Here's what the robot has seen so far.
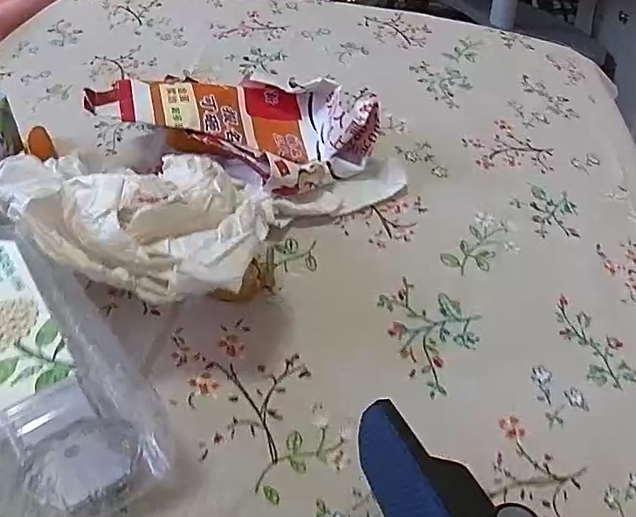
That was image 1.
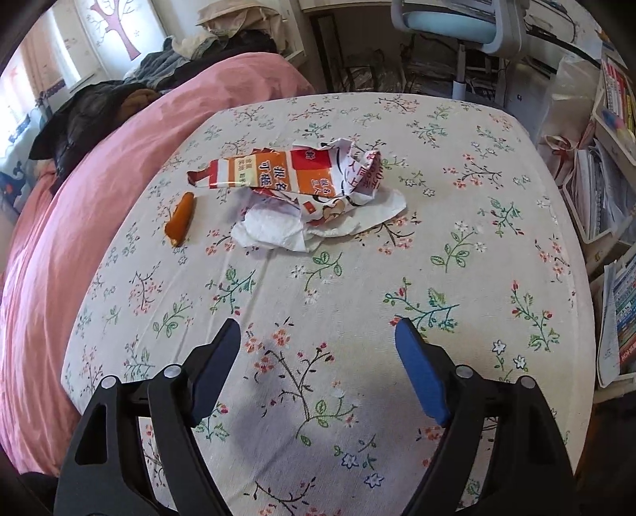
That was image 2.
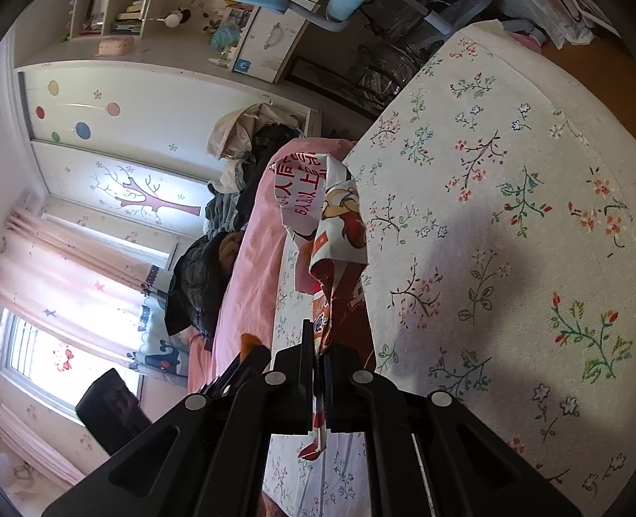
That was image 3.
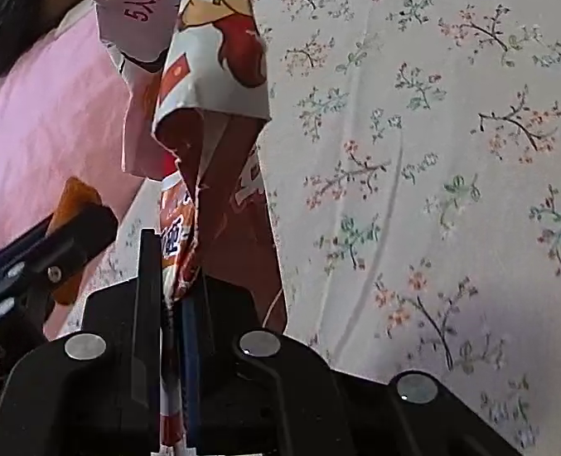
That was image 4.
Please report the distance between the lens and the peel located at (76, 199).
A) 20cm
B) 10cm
A
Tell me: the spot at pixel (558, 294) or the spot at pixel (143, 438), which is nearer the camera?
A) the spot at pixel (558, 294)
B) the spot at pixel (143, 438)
B
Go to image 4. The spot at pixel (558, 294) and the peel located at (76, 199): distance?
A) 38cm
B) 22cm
B
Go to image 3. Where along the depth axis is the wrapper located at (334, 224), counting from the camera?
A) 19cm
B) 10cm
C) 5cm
B
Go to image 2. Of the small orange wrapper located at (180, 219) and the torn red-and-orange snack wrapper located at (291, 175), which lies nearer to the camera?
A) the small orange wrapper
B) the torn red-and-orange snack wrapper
B
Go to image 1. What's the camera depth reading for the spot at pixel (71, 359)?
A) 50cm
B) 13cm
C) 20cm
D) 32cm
B
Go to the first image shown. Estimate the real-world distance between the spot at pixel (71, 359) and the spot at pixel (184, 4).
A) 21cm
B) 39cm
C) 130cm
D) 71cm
B
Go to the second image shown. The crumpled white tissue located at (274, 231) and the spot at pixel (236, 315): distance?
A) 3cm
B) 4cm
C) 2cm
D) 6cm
D
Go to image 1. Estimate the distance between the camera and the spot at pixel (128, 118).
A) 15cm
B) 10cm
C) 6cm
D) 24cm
D
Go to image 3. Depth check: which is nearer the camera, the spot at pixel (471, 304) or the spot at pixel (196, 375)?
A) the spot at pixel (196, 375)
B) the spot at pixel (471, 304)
B
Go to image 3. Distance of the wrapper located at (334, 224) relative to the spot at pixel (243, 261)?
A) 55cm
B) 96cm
A
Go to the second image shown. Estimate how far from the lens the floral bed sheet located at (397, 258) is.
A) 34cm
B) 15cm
B
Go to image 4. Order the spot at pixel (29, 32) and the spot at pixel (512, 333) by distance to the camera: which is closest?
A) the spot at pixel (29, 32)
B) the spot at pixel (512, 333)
B
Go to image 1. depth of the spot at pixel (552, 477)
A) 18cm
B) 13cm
A
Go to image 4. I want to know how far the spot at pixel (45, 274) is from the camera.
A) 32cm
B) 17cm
B
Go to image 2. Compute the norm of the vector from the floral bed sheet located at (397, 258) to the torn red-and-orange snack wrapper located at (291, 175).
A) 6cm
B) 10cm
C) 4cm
B
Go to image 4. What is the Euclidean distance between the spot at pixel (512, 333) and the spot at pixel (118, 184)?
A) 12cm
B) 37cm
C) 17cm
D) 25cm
B
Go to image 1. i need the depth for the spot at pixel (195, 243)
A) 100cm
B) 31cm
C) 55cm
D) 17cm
D
